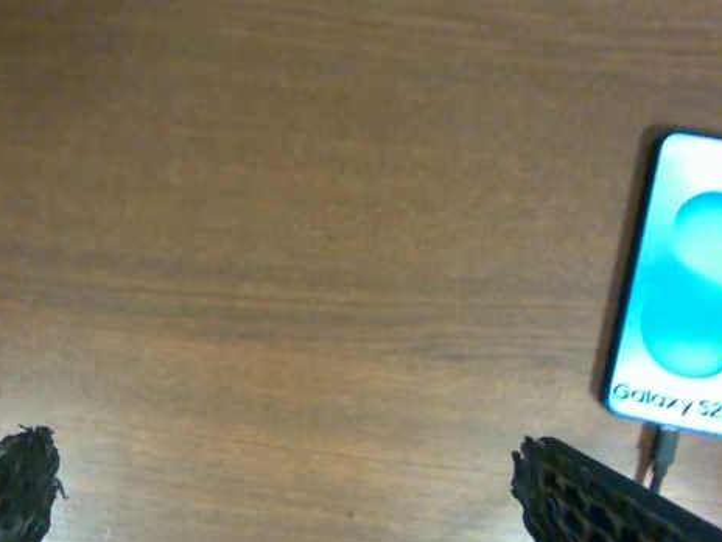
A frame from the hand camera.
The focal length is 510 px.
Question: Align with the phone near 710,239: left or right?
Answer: Right.

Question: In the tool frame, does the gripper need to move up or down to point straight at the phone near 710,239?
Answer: Down.

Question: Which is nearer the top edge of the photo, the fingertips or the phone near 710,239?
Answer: The phone near 710,239.

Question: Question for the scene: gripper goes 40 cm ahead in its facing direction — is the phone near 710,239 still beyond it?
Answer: No.

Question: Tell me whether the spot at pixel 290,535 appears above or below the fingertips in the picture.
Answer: Below.

